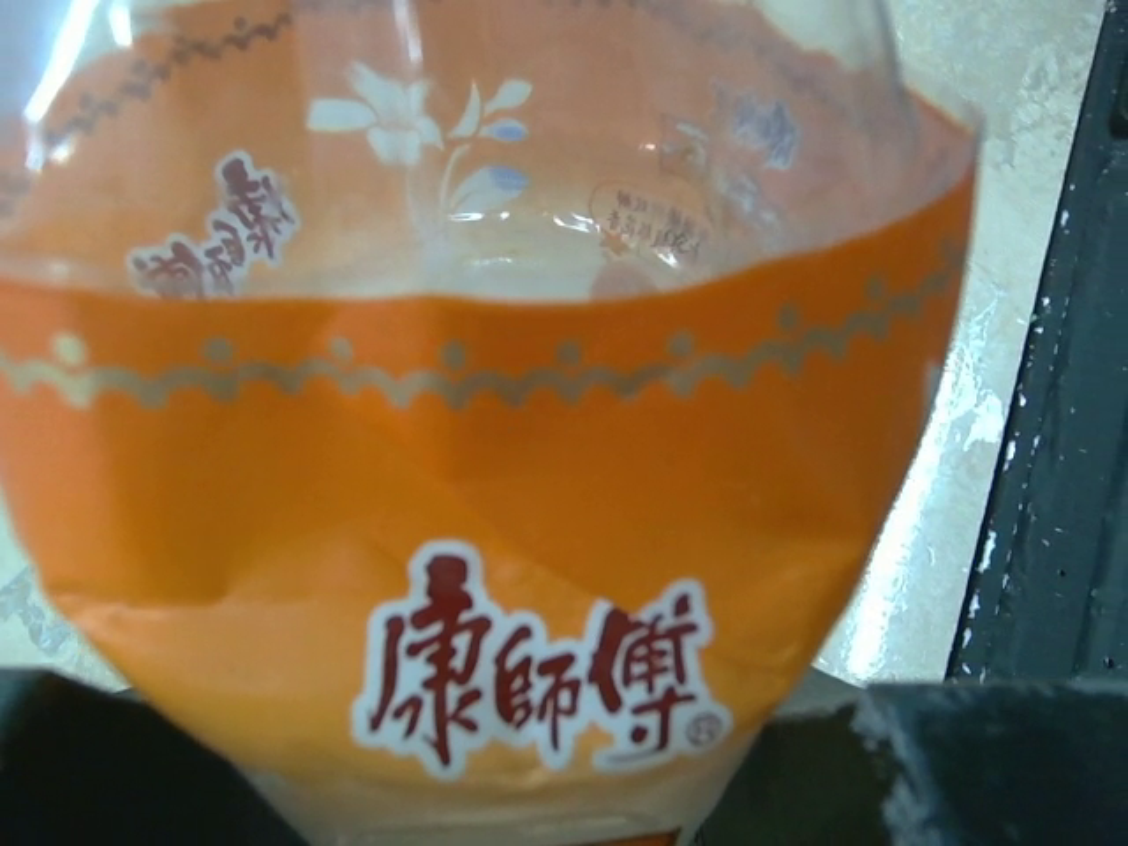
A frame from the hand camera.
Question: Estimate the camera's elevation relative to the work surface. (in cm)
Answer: approximately 31.8 cm

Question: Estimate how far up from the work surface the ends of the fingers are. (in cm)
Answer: approximately 17.3 cm

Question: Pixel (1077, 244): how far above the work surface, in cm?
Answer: approximately 0.0 cm

